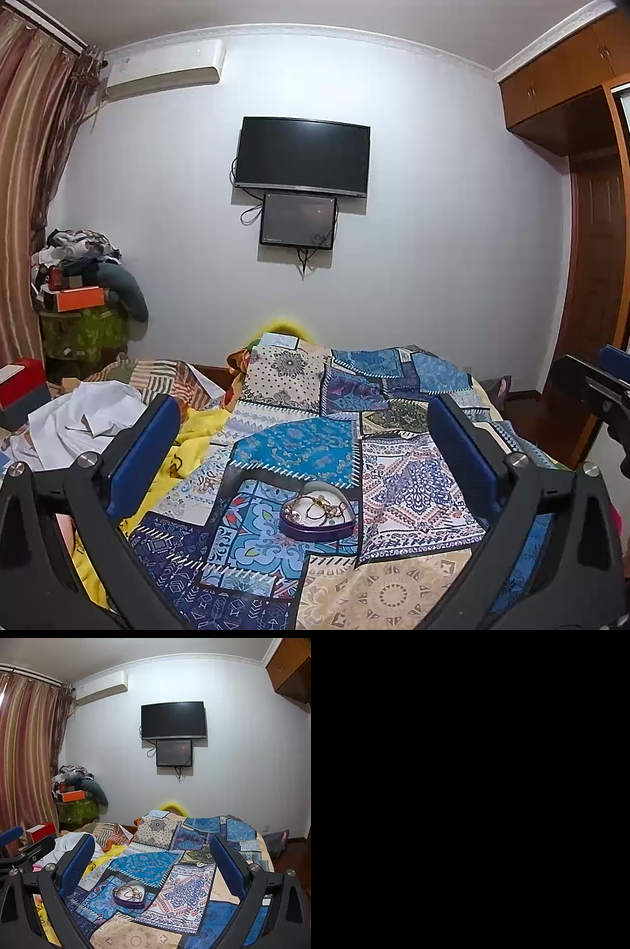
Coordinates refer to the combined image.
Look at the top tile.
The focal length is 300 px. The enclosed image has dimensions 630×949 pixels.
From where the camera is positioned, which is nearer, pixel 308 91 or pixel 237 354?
pixel 237 354

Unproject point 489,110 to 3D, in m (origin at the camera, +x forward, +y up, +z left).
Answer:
(1.483, 1.458, -1.274)

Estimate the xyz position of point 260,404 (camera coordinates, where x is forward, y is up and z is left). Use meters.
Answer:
(0.762, -0.239, 0.146)

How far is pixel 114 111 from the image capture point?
1355 mm

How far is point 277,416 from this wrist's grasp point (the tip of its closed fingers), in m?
0.645

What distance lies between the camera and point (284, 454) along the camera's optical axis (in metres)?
0.474

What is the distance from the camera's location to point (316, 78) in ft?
4.646

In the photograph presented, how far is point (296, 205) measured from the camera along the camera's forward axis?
1.511 metres

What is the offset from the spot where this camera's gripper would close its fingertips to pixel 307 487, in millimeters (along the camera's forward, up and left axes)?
(256, -221, 5)

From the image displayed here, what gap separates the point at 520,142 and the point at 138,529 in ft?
8.884

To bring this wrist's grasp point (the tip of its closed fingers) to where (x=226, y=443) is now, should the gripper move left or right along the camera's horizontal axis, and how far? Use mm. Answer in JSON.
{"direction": "left", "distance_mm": 178}

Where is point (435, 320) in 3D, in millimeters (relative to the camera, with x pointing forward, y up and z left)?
(1769, -36, -760)

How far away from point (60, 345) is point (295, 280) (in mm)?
1410

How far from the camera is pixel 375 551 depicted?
0.257m

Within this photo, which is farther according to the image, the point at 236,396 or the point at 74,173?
the point at 74,173

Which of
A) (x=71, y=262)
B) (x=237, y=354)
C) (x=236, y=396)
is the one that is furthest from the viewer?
(x=71, y=262)

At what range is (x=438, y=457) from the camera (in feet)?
1.451

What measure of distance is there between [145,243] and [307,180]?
40.75 inches

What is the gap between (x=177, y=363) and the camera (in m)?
1.097

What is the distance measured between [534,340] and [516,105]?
1.753 m

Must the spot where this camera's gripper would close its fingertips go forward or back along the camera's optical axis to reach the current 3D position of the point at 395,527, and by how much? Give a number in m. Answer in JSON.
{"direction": "forward", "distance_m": 0.167}

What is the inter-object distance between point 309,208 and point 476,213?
42.68 inches

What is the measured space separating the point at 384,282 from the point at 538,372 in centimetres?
161.0

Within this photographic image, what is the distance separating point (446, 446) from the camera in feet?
0.319

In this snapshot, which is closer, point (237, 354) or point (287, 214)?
point (237, 354)

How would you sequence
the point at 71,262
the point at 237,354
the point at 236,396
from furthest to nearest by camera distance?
the point at 71,262
the point at 237,354
the point at 236,396

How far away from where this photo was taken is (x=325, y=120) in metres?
1.484
